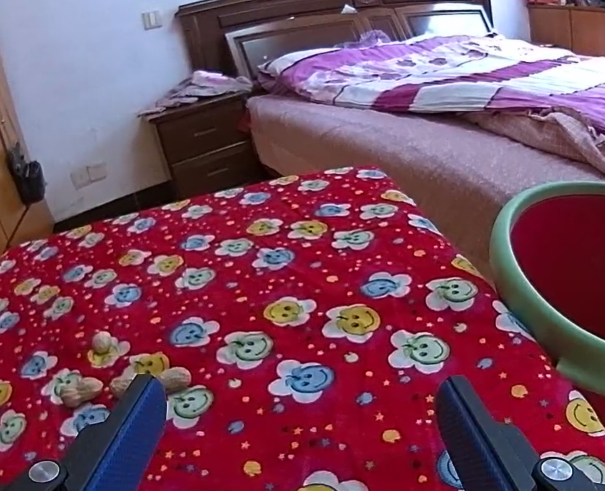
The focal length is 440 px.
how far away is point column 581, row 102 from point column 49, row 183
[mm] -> 2219 mm
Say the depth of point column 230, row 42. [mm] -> 1972 mm
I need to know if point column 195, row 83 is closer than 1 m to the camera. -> nope
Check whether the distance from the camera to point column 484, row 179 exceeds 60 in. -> nope
